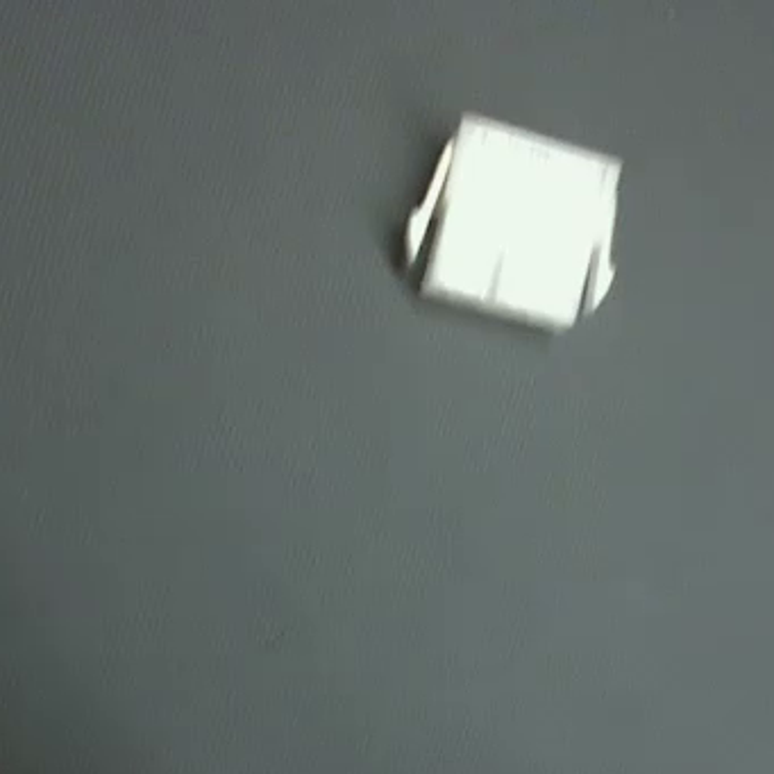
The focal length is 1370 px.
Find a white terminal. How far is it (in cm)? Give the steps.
Pixel: (511, 225)
Opposite edges: (424, 198), (612, 250)
Apparent span = √((612 - 424)² + (250 - 198)²) = 195 px
Real span ≈ 2.9 cm
Depth = focal length · real span / apparent span = 1370 · 2.9 / 195 = 20.4 cm
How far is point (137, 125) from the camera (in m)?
0.203
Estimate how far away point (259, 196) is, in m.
0.207
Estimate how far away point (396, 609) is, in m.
0.213
